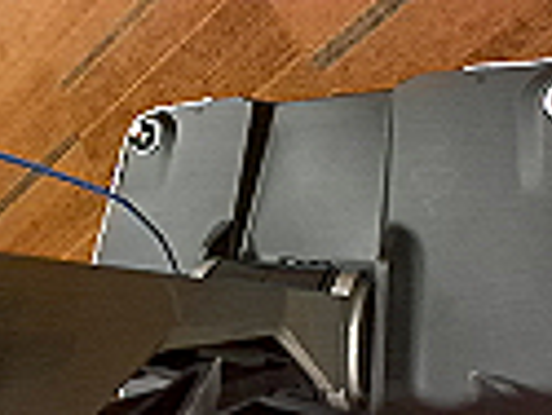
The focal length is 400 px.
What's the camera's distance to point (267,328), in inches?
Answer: Roughly 9.4 in
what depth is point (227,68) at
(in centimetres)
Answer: Roughly 90.7 cm
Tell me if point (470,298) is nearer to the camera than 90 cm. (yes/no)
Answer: Yes
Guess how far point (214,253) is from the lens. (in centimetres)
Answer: Roughly 49.7 cm
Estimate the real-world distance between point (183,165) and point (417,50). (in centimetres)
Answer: Roughly 49.0 cm
